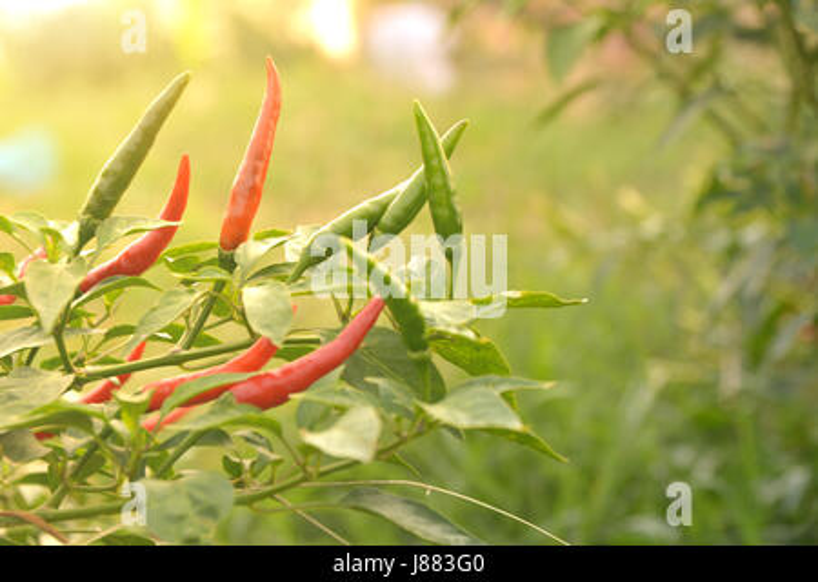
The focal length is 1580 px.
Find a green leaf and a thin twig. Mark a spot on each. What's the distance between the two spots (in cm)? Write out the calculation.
Green leaf: pixel (408, 517), depth: about 45.2 cm
Thin twig: pixel (442, 491), depth: about 46.8 cm
Offset in the image plane: about 1.2 cm
Depth offset = 46.8 - 45.2 = 1.6 cm
Total distance = sqrt(offset in the image plane^2 + depth offset^2) = sqrt(1.2^2 + 1.6^2) = 2.0 cm
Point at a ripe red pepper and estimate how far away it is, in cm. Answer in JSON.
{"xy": [293, 370], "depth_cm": 44.7}
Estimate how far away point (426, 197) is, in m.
0.47
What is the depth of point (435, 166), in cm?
46.1
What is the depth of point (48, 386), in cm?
45.0
